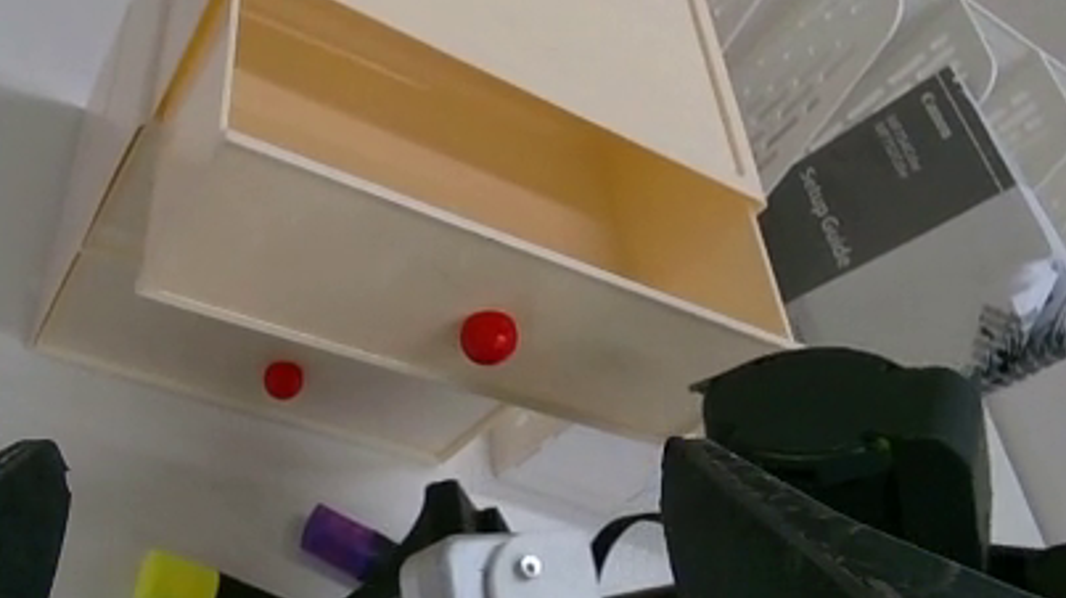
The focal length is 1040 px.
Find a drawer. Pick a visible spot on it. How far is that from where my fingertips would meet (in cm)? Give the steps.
Where the fingertips would meet: pixel (355, 461), depth ≈ 14.9 cm
Drawer: pixel (363, 194), depth ≈ 29.1 cm
Forward = object depth - fingertip depth = 29.1 - 14.9 = 14.2 cm
Right of the fingertips ≈ -0.3 cm
Down from the fingertips ≈ -5.9 cm
Total distance = √(forward² + right² + down²) = √(14.2² + (-0.3)² + (-5.9)²) = 15.4 cm
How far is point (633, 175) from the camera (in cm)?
46.2
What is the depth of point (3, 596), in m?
0.13
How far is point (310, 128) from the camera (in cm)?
38.2
